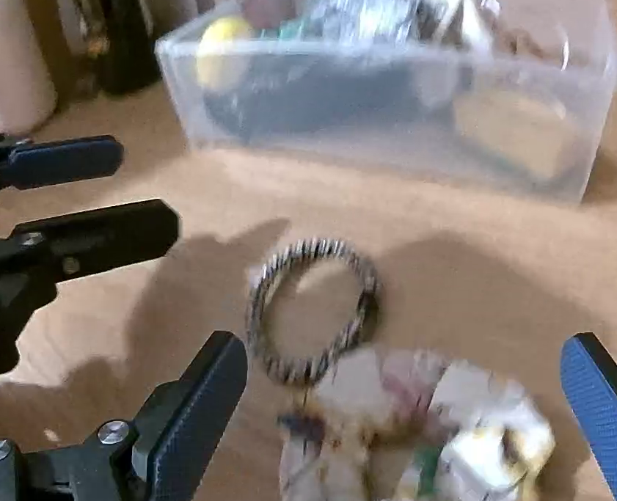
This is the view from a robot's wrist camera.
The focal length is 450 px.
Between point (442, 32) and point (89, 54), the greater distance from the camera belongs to point (89, 54).
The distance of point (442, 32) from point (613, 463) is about nineteen centimetres.
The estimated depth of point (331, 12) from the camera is twenty centimetres.
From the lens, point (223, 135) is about twenty-six centimetres away.
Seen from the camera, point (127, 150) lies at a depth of twenty-nine centimetres.
